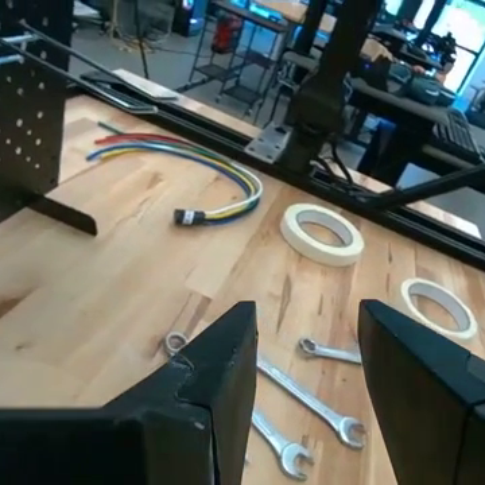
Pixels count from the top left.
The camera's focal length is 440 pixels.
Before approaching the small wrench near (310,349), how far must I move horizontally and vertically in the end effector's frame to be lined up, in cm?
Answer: Go 2.9 cm to the right and 17.7 cm down.
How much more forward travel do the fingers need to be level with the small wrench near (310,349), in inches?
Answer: Something like 10.2 in.
